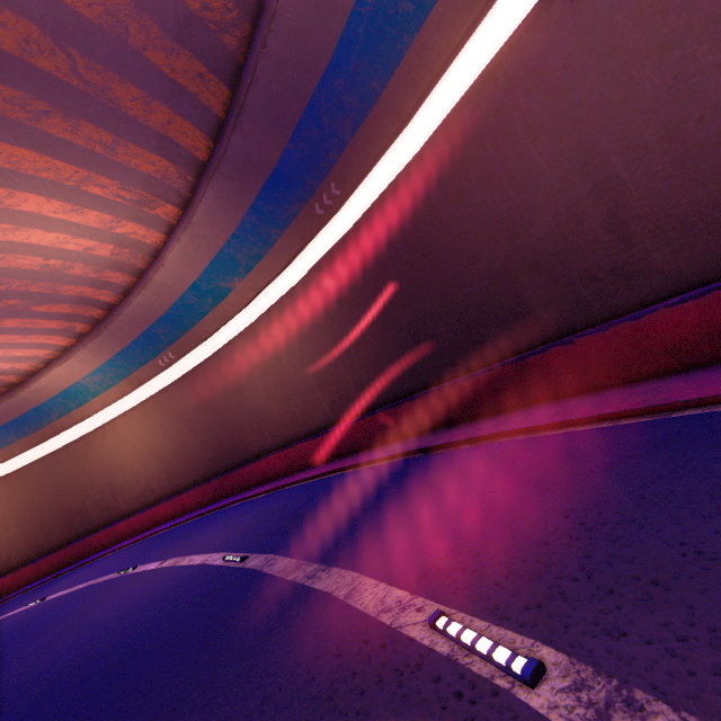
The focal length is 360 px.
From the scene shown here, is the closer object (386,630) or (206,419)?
(386,630)

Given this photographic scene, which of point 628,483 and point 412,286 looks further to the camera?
point 412,286

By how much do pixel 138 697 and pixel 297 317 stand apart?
12947 millimetres

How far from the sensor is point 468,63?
8.66 meters

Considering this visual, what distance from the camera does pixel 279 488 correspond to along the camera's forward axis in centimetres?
1580

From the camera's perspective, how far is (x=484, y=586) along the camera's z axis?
12.3 ft

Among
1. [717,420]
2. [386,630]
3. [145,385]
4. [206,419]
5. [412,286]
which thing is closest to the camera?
[386,630]

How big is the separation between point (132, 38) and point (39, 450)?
91.9 ft

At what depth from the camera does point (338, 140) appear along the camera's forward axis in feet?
36.3

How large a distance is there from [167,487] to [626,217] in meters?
26.1

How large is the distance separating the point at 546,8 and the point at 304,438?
16273 mm

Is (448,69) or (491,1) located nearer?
(491,1)

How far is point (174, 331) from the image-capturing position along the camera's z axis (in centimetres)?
1992

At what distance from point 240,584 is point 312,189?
1178 centimetres

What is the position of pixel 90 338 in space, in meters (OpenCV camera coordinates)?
(-14.59, -1.19, 19.50)

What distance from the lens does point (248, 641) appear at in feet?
15.8

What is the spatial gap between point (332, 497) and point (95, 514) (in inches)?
921

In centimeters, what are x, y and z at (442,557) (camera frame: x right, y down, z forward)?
(105, 253, 464)

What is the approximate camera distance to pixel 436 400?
38.0 ft

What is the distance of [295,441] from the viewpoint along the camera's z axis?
17922 millimetres

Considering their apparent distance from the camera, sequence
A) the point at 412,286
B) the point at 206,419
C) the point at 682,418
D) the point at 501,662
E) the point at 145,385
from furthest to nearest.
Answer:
the point at 145,385 > the point at 206,419 > the point at 412,286 > the point at 682,418 > the point at 501,662

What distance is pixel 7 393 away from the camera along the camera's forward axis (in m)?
21.8

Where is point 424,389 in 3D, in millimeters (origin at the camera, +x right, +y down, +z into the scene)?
(2222, 1003, 12586)
